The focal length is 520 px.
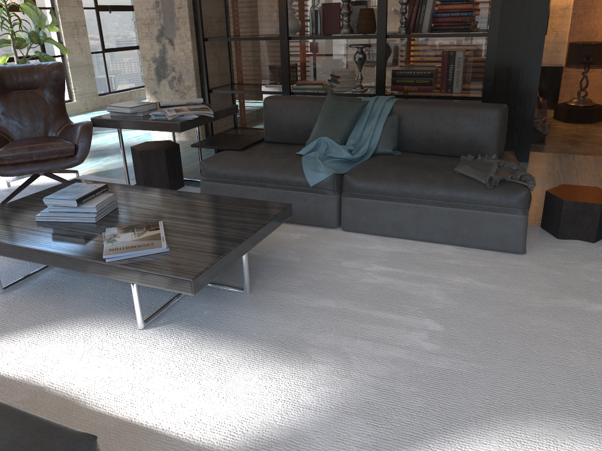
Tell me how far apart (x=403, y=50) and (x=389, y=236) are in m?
2.80

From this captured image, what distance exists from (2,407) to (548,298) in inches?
83.8

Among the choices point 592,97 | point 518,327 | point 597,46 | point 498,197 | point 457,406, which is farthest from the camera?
point 592,97

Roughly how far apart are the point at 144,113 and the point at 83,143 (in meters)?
0.48

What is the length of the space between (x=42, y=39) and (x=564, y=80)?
812 centimetres

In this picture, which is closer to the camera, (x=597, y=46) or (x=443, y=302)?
(x=443, y=302)

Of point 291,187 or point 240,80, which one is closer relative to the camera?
point 291,187

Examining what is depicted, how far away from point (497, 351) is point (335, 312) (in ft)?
2.21

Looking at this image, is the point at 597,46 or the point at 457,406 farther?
the point at 597,46

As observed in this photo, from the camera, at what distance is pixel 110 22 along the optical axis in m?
8.15

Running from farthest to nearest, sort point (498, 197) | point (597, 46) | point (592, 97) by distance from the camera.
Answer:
point (592, 97), point (597, 46), point (498, 197)

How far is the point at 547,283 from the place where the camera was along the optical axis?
2470 millimetres

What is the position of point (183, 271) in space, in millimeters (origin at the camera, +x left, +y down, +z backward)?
(455, 176, -2012)

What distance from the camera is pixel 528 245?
287 centimetres

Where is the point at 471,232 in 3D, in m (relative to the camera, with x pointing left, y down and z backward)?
(-0.92, 0.04, -2.82)

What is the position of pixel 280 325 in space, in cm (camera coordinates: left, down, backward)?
(9, 42, -220)

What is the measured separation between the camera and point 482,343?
2033 mm

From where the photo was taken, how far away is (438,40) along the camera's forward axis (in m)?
4.96

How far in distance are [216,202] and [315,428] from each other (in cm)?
143

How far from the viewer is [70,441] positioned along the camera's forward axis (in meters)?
1.15

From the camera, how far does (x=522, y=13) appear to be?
4.07m

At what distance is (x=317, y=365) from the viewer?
1.95 m

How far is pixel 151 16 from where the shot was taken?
17.5 feet
